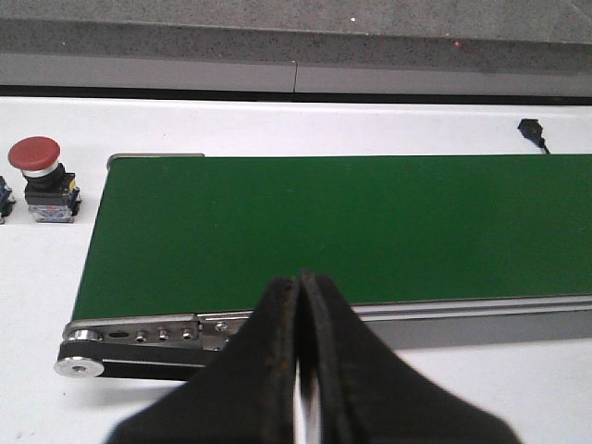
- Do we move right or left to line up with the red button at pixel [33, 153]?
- Left.
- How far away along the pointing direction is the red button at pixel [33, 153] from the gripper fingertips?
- 27.0 centimeters.
